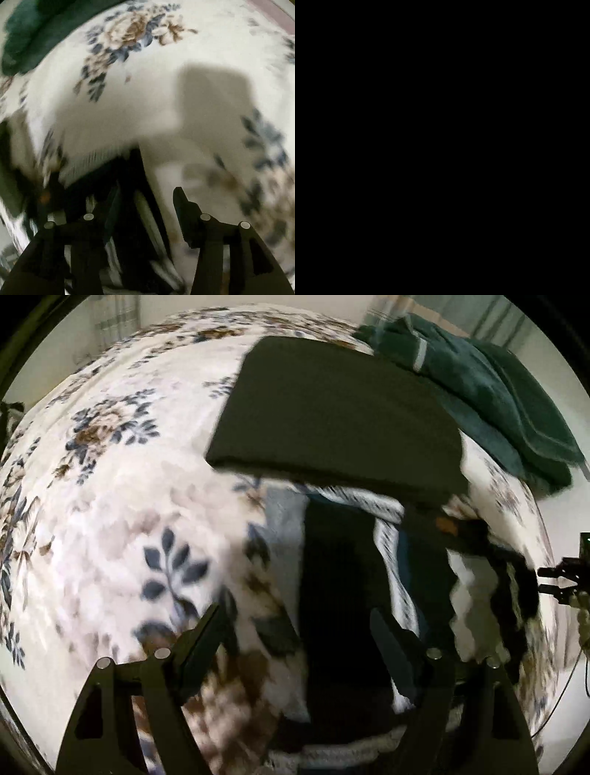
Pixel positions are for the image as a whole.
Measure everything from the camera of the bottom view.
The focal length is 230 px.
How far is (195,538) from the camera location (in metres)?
0.20

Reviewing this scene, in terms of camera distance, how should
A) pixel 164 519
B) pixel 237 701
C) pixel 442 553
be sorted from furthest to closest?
pixel 442 553 → pixel 164 519 → pixel 237 701

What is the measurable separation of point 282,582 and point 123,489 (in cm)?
20.8

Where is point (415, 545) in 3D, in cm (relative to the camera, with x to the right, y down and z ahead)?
(14.6, 0.2, 24.9)

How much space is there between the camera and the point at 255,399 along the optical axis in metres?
0.21

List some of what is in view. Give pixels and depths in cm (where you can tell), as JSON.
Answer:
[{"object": "folded dark-green cloth", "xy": [332, 412]}, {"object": "floral bedspread", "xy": [110, 501], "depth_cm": 18.9}, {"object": "dark patterned garment", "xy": [346, 575], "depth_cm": 21.7}]

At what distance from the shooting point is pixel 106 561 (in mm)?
168

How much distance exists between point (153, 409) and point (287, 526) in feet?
0.92

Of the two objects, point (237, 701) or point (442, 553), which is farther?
point (442, 553)

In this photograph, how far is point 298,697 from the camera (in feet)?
0.54

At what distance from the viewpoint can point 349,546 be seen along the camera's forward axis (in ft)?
0.75

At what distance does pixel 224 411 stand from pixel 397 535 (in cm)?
24.2

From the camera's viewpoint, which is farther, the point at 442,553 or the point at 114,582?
the point at 442,553

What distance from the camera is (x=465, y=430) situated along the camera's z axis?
39.1 centimetres

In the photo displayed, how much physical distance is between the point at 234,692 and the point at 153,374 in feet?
1.72

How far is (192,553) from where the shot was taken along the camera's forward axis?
19.6 cm

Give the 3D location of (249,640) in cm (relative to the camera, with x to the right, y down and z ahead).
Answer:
(-3.8, 8.2, 17.9)

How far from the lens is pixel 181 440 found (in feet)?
0.79
